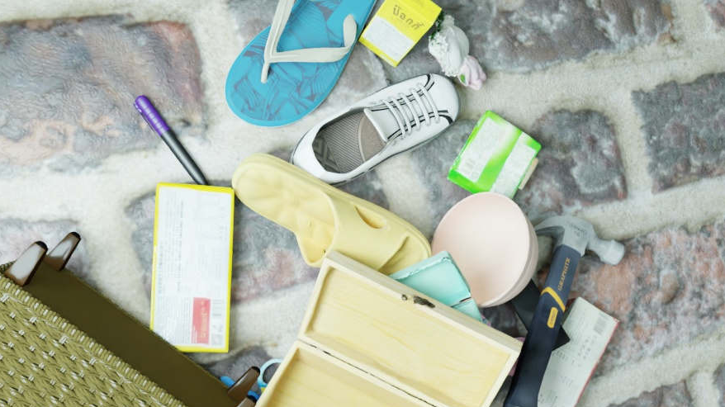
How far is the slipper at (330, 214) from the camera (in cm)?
93.0
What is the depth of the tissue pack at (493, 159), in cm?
103.9
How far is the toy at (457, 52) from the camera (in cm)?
101.5
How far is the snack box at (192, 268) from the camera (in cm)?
91.5
